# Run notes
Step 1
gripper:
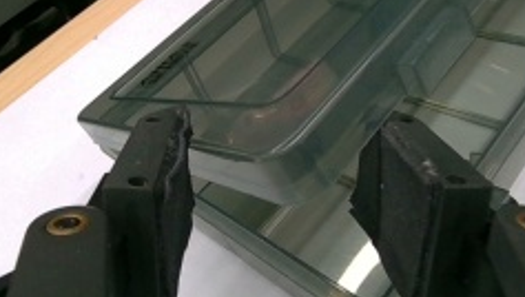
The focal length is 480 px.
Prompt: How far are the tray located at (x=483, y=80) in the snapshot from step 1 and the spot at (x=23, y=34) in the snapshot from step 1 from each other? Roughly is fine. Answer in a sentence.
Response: Between the tray located at (x=483, y=80) in the snapshot from step 1 and the spot at (x=23, y=34) in the snapshot from step 1, the distance is 77 inches.

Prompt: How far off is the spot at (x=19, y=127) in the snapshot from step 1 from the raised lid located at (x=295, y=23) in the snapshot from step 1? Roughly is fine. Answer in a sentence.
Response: The distance from the raised lid located at (x=295, y=23) in the snapshot from step 1 to the spot at (x=19, y=127) in the snapshot from step 1 is 7 inches.

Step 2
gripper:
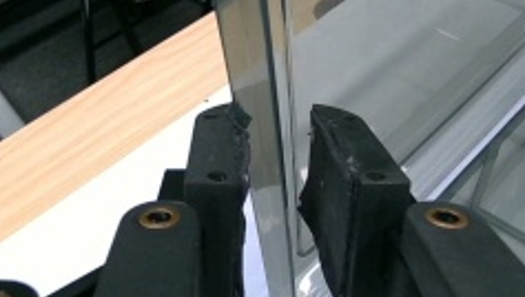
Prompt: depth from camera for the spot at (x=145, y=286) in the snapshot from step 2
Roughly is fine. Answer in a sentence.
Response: Relative to the camera, the spot at (x=145, y=286) in the snapshot from step 2 sits at a depth of 2 inches.

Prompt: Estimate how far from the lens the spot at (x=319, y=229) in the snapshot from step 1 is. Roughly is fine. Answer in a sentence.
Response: From where the picture was taken, the spot at (x=319, y=229) in the snapshot from step 1 is about 7 inches away.

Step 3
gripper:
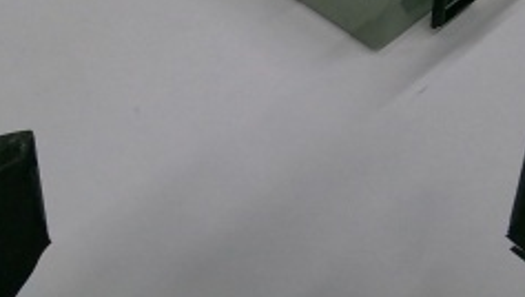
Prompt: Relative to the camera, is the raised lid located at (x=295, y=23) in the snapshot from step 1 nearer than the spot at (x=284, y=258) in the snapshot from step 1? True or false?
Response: false

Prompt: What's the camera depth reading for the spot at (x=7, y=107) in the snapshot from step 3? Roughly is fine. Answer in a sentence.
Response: Looking through the camera, the spot at (x=7, y=107) in the snapshot from step 3 is about 8 inches away.

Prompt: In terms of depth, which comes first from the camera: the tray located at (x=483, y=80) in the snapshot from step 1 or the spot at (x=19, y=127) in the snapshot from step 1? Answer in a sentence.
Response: Weighing the tray located at (x=483, y=80) in the snapshot from step 1 against the spot at (x=19, y=127) in the snapshot from step 1 for camera distance, the nearer is the tray located at (x=483, y=80) in the snapshot from step 1.

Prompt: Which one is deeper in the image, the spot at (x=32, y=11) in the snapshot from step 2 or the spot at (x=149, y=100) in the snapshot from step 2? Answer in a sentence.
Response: When the spot at (x=149, y=100) in the snapshot from step 2 and the spot at (x=32, y=11) in the snapshot from step 2 are compared by camera distance, the farther is the spot at (x=32, y=11) in the snapshot from step 2.

